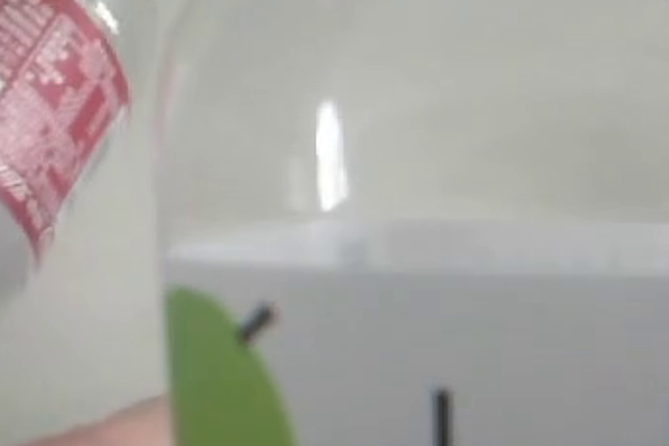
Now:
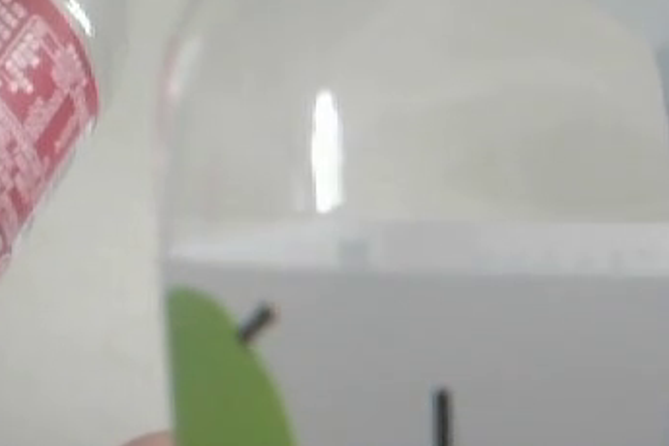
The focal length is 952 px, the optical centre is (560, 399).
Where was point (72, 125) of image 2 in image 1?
[103, 112]
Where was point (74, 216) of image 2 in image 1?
[127, 199]
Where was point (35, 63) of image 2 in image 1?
[64, 57]
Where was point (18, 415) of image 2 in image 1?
[79, 377]
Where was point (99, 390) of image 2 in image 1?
[152, 356]
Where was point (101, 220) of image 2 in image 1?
[152, 202]
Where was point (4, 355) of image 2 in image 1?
[66, 324]
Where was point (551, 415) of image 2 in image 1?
moved
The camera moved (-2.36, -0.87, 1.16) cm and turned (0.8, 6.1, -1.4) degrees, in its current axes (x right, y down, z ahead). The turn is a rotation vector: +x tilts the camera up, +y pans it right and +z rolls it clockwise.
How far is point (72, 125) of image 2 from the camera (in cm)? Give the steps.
Same point in image 1: (103, 112)
Lens distortion: small
Corrected for the turn = (103, 112) rotated by (-0.8, -6.1, 1.4) degrees = (-19, 97)
Disparity in x = -19 − 72 = -91 px
Pixels from centre = -19 − 560 = -579 px
Depth = (focal length × move right − pixels from centre × move ahead) / disparity = (952 × (-2.36) − (-579) × 1.16) / (-91) = (-2246.72 − (-671.64)) / (-91) = -1575.08 / (-91) = 17.3 cm
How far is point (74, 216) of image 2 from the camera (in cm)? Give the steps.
Same point in image 1: (127, 199)
Lens distortion: small
Corrected for the turn = (127, 199) rotated by (-0.8, -6.1, 1.4) degrees = (5, 190)
Disparity in x = 5 − 74 = -69 px
Pixels from centre = 5 − 560 = -555 px
Depth = (focal length × move right − pixels from centre × move ahead) / disparity = (952 × (-2.36) − (-555) × 1.16) / (-69) = (-2246.72 − (-643.8)) / (-69) = -1602.92 / (-69) = 23.2 cm
